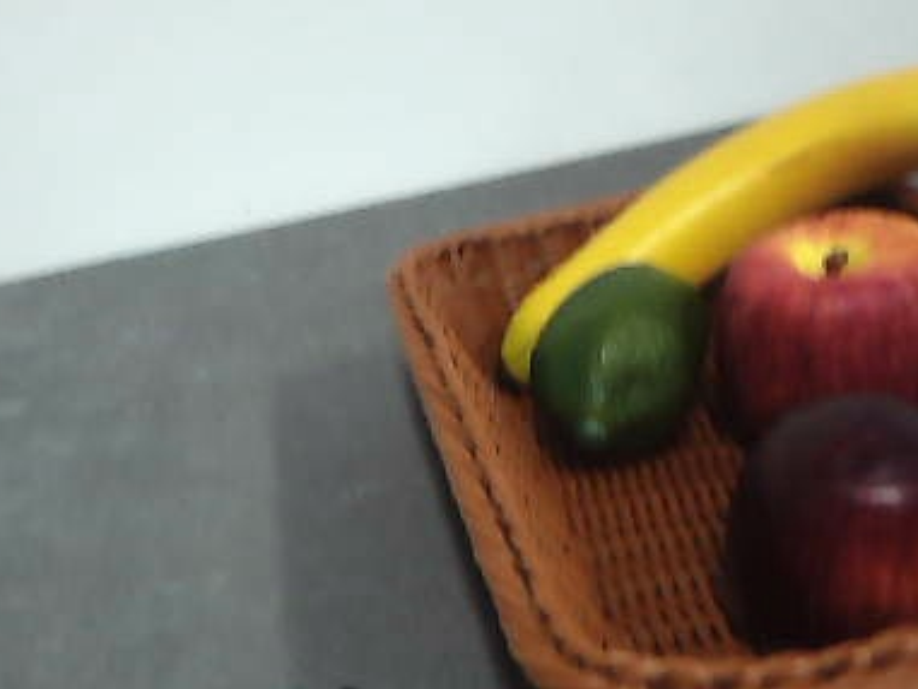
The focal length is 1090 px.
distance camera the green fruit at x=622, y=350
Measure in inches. About 13.7 in.
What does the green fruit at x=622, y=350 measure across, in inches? About 2.1 in.
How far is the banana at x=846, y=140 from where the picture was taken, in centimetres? About 38.5 cm.
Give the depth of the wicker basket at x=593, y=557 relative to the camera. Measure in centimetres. About 33.6 cm.
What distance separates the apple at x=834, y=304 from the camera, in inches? About 12.4 in.
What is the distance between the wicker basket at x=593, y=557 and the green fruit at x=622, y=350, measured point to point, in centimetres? About 6.7 cm.
